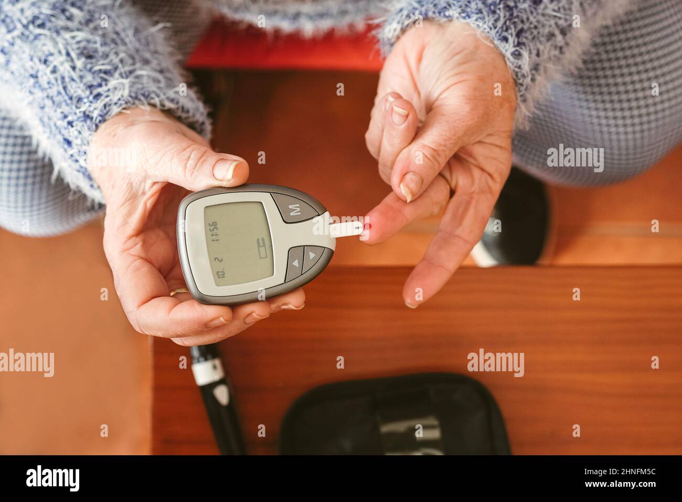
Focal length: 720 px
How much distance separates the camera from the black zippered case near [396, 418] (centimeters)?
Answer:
48 centimeters
